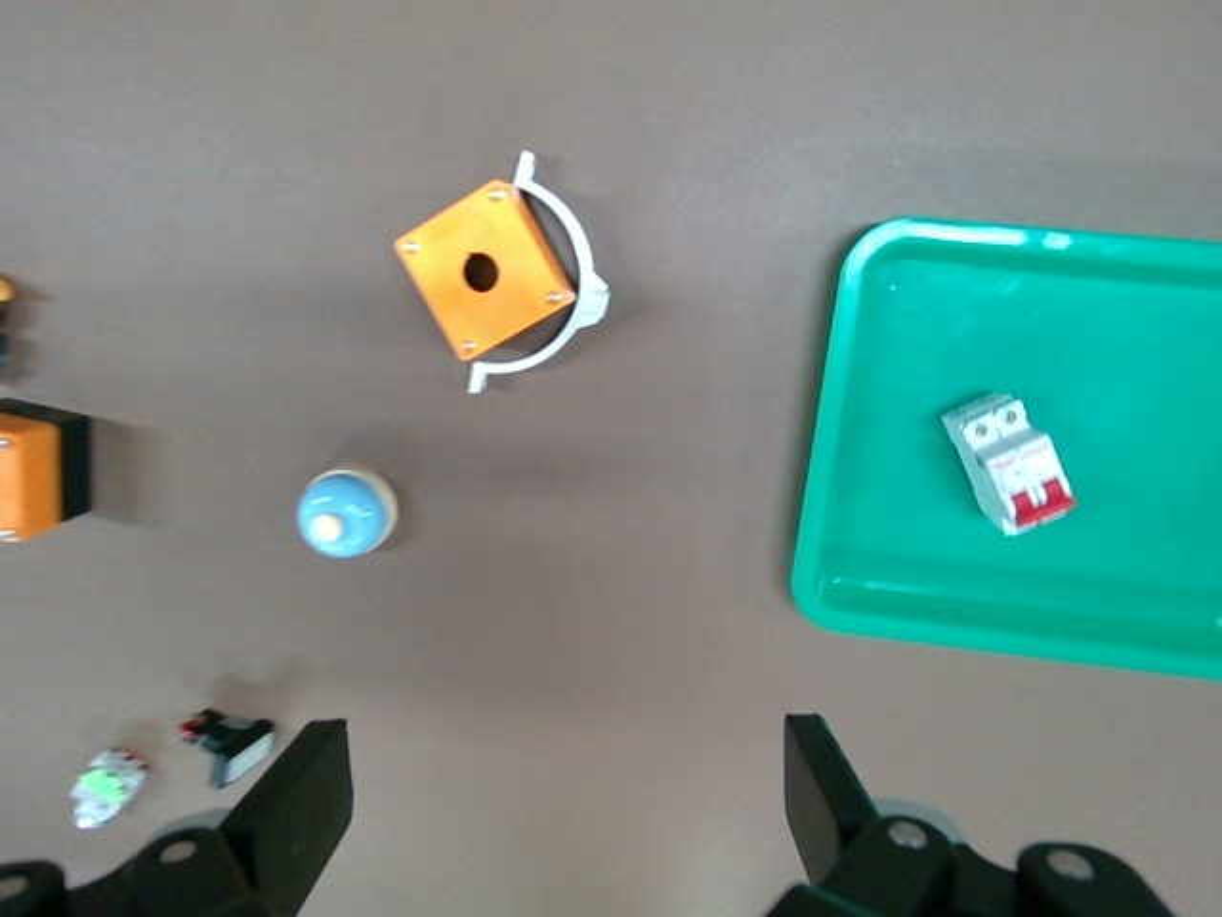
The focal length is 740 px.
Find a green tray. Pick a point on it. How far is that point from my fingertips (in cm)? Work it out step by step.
Where the fingertips would meet: at (566, 730), depth ≈ 16.4 cm
Green tray: at (1093, 325), depth ≈ 44.3 cm
Ahead = object depth - fingertip depth = 44.3 - 16.4 = 27.9 cm
Right of the fingertips ≈ 29.9 cm
Down from the fingertips ≈ -14.2 cm
Total distance = sqrt(ahead^2 + right^2 + down^2) = sqrt(27.9^2 + 29.9^2 + (-14.2)^2) = 43.3 cm
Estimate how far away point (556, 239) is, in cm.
45.8
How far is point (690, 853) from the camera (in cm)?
58.1
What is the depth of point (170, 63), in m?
0.460
